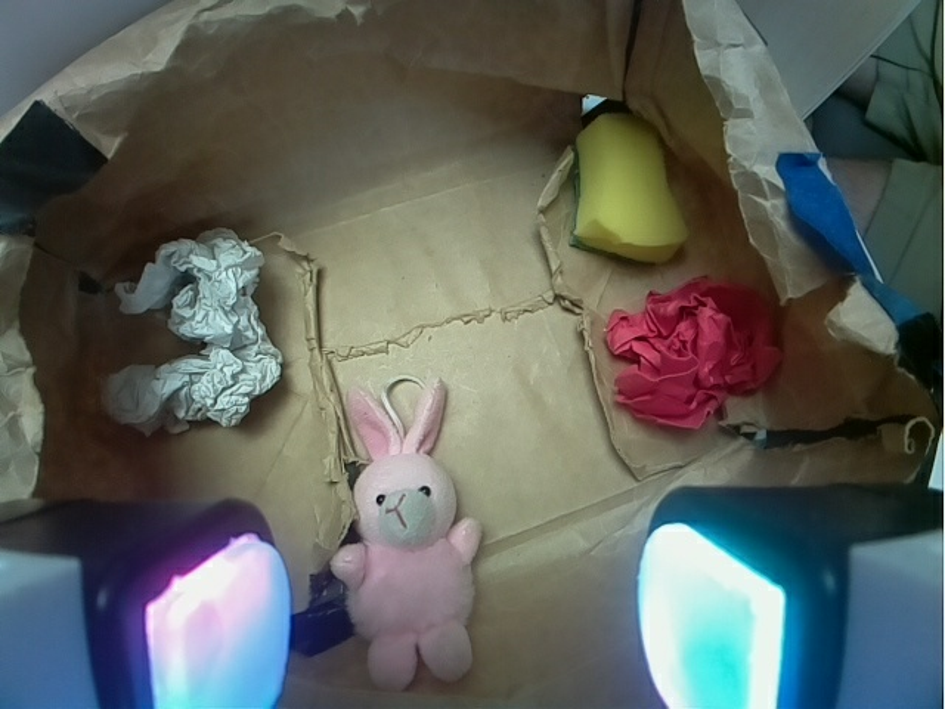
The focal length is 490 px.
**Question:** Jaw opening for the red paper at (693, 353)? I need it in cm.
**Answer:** 5 centimetres

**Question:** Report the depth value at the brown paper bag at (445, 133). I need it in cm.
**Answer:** 22 centimetres

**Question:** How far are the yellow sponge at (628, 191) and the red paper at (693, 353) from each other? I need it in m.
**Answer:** 0.07 metres

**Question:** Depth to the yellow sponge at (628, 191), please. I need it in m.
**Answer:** 0.19 metres

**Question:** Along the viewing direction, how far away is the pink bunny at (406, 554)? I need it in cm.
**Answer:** 16 centimetres

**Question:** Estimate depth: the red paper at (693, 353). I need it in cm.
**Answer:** 17 centimetres

